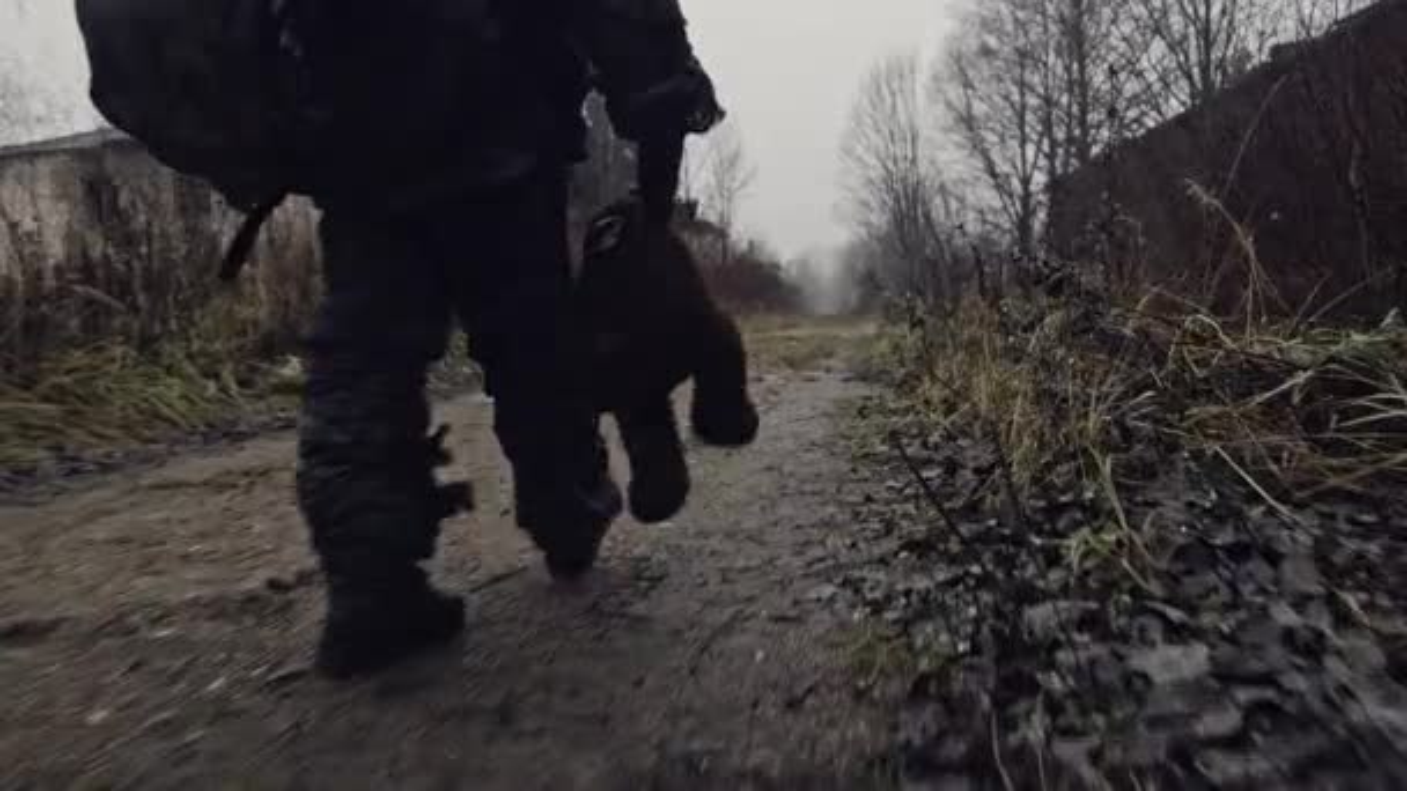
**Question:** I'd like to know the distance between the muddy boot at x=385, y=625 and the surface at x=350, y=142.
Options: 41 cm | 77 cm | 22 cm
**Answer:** 77 cm

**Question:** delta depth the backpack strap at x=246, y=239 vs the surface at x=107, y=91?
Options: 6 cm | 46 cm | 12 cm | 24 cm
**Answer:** 24 cm

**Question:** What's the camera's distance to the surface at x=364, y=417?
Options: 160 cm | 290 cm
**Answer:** 160 cm

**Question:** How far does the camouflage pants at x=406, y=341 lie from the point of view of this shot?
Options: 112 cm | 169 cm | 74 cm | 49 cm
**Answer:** 169 cm

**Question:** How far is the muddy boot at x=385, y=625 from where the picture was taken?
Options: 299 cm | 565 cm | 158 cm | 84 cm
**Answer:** 158 cm

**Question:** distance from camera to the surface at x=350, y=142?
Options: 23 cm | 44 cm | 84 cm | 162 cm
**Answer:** 162 cm

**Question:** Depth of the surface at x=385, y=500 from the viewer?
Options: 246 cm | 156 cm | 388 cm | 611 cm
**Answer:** 156 cm

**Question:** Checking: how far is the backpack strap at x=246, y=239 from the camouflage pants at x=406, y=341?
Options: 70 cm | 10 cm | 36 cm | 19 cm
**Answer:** 36 cm

